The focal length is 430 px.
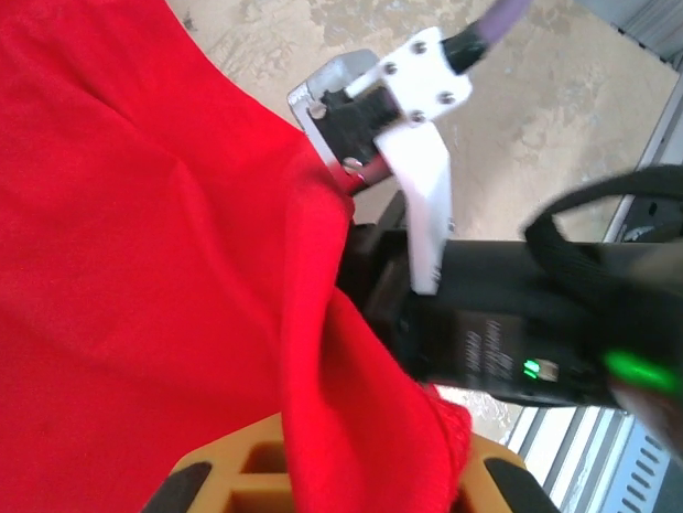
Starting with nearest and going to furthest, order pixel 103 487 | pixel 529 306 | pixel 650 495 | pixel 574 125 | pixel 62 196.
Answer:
pixel 529 306
pixel 103 487
pixel 62 196
pixel 650 495
pixel 574 125

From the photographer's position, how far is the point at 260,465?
7.1 cm

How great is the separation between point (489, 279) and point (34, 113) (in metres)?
0.358

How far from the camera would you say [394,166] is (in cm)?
12.6

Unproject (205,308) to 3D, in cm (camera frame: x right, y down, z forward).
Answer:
(-10.1, 3.8, 31.8)

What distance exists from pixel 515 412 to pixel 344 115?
314 mm

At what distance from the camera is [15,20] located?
1.103 ft

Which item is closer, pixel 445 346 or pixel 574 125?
pixel 445 346

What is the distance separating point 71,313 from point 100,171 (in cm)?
10.8

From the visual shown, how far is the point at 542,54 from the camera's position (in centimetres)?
45.0

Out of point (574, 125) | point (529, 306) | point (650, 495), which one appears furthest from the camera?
point (574, 125)

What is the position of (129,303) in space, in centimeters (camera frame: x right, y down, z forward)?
(-15.4, 3.4, 31.0)

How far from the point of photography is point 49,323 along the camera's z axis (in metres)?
0.297

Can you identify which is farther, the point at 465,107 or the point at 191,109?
the point at 465,107

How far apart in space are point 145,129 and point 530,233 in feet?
1.033

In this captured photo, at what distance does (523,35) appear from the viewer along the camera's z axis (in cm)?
45.2

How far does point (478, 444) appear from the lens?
2.68 inches

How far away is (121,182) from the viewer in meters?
0.327

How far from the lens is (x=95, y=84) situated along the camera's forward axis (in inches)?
13.20

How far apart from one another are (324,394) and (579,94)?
48.4 centimetres

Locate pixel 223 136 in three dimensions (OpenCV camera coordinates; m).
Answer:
(-0.099, -0.100, 0.356)

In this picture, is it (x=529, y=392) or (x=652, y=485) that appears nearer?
(x=529, y=392)

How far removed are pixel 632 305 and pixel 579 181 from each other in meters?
0.369
